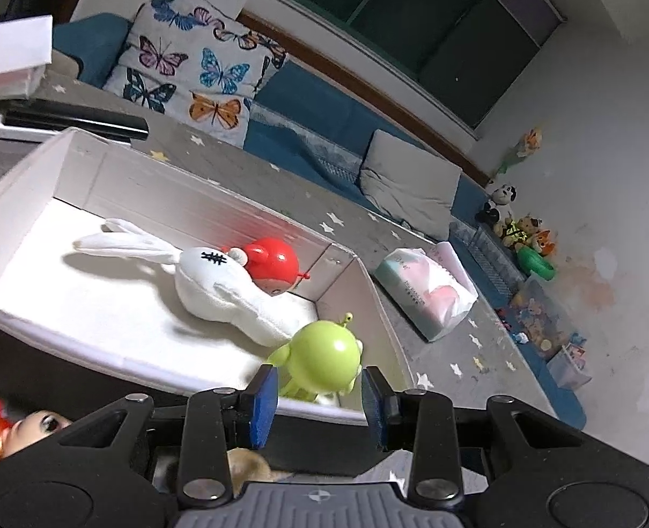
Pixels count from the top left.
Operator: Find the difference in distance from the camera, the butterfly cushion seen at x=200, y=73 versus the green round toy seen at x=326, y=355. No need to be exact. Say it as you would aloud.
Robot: one hundred fifteen centimetres
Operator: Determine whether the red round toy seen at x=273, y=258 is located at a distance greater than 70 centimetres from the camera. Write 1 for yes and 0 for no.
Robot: 0
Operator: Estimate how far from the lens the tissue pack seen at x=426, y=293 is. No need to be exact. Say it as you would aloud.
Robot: forty-eight centimetres
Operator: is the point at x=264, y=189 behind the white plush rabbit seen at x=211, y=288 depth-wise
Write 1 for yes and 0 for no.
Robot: 1
